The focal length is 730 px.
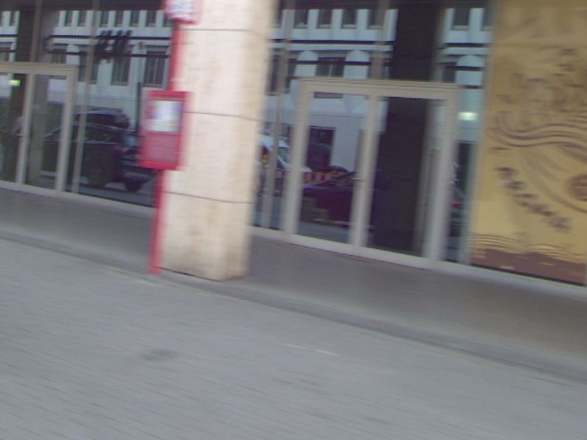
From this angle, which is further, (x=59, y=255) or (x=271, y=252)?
(x=271, y=252)

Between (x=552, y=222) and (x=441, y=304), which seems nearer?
(x=441, y=304)

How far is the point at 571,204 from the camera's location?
30.1ft

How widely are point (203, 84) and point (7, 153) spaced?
1111cm

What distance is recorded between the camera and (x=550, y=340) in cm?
680

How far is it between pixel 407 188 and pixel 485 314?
569 centimetres

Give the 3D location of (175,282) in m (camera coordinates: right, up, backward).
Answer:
(-1.23, -0.61, -7.47)

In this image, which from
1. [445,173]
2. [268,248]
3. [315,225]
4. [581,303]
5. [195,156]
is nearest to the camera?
[195,156]

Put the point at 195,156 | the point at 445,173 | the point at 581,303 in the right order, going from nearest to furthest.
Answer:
the point at 195,156 < the point at 581,303 < the point at 445,173

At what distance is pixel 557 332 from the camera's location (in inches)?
281

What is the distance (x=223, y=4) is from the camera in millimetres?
7468

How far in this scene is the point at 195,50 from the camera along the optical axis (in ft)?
25.1

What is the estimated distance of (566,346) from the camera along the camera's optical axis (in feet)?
22.1

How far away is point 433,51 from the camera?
12.7 m

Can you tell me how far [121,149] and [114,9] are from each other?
13.6 ft

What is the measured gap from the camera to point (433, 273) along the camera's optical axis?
9.91 m

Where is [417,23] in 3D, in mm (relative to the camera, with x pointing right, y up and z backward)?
(2181, 3360, -12912)

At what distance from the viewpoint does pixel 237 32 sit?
24.3ft

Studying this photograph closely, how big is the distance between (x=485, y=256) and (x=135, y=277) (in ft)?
15.2

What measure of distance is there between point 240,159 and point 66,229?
361cm

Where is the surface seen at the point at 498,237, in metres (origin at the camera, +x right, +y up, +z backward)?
(2.56, -0.20, -9.55)

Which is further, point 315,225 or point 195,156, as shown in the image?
point 315,225

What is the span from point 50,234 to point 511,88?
6234 mm
